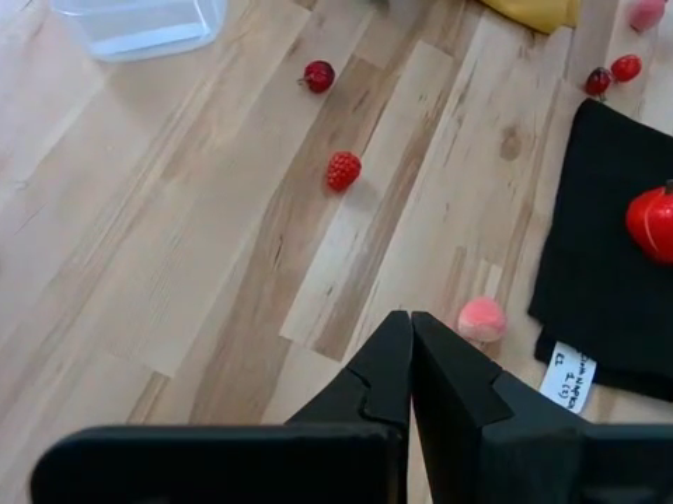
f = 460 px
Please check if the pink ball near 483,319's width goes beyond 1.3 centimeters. yep
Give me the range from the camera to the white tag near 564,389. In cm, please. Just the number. 32.6
